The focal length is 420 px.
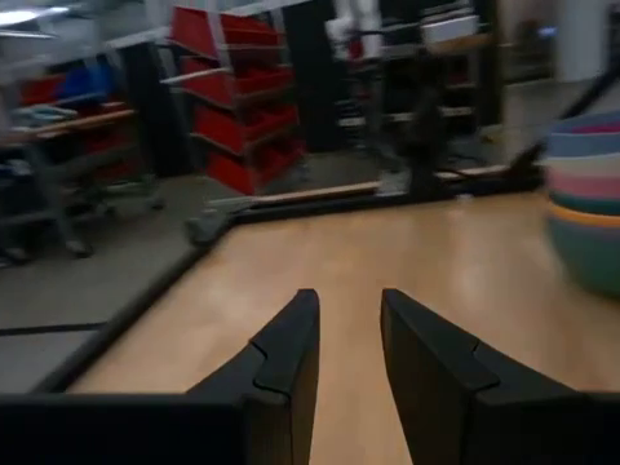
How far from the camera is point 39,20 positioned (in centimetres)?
427.2

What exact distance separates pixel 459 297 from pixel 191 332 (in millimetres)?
288

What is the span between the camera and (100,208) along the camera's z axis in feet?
12.019

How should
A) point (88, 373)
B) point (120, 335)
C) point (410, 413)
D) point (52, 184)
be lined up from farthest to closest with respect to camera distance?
point (52, 184)
point (120, 335)
point (88, 373)
point (410, 413)

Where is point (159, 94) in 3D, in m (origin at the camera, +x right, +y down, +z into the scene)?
(-1.333, -1.221, 3.732)

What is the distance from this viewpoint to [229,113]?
105.44 inches

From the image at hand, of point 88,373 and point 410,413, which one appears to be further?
point 88,373

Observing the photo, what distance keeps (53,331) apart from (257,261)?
6.719 ft

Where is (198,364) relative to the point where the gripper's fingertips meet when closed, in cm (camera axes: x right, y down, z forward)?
(-12.0, 10.8, 29.4)

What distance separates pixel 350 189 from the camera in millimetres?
801

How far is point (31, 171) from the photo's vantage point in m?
3.004

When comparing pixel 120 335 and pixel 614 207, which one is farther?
pixel 120 335

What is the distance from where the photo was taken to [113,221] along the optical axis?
366.1cm

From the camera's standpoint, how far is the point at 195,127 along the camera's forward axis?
112.31 inches

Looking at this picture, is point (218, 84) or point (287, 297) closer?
point (287, 297)

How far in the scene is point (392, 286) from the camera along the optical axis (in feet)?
1.538

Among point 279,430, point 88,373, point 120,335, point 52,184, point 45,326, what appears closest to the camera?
point 279,430

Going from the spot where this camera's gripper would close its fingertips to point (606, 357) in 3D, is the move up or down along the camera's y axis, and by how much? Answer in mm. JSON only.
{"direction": "down", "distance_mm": 74}

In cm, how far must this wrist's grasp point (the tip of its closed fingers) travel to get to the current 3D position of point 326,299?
36.5

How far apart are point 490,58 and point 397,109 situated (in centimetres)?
329.2

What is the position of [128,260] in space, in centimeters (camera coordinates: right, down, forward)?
(-118.5, 18.2, 274.6)

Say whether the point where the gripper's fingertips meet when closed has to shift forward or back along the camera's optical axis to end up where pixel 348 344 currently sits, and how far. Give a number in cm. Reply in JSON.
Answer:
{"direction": "forward", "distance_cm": 27.8}

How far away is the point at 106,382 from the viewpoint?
40.4cm

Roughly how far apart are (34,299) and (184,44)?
1800 millimetres

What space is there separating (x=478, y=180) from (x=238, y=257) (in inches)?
16.29

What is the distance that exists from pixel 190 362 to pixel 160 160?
3.838m

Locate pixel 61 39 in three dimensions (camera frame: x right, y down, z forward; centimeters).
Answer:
(-254.3, -197.6, 430.1)
